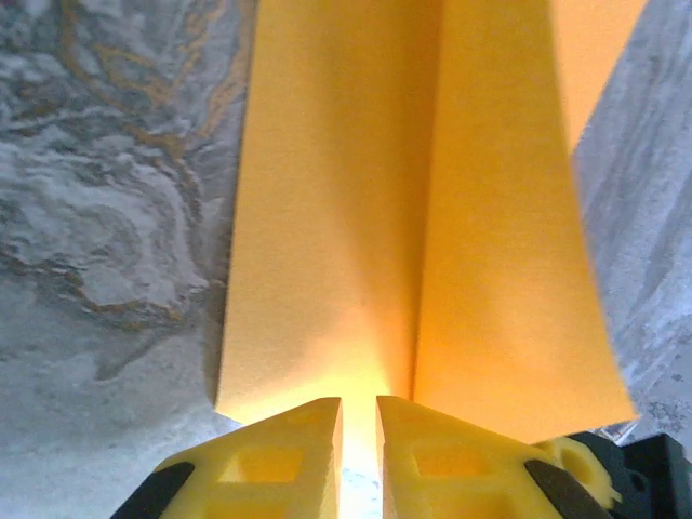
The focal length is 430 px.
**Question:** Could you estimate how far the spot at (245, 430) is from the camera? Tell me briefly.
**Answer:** About 2.9 inches.

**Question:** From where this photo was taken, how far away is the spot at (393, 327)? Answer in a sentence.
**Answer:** It's about 4.3 inches away.

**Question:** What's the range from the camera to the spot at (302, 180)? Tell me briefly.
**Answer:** Approximately 2.9 inches.

